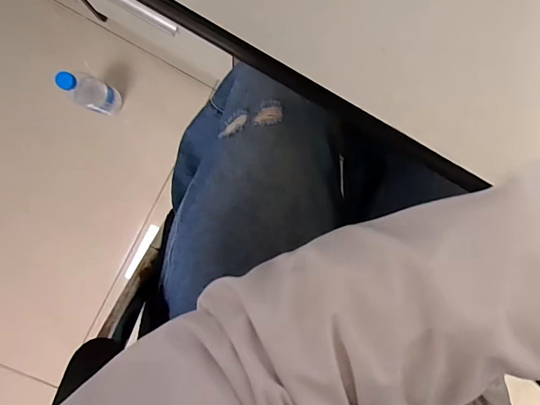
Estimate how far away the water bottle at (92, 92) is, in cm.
72.7
